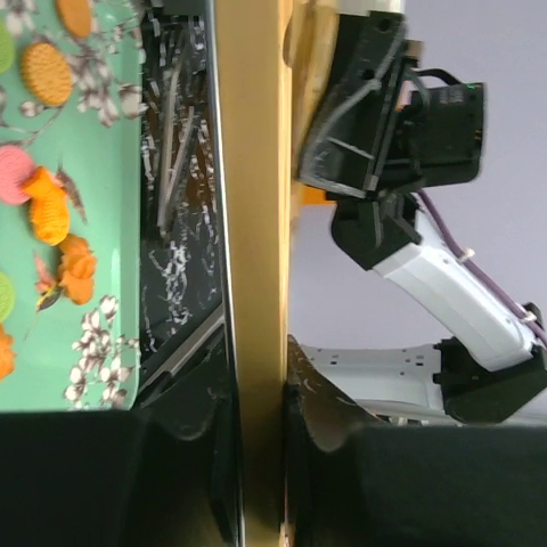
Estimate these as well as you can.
Coming at the orange cookie located at <46, 71> from the side opposite the gripper: is that from the right or left in the image? -> Left.
If something struck the orange cookie located at <46, 71> on its right as seen in the photo, would the orange cookie located at <46, 71> move toward the middle or the edge of the frame? -> The edge.
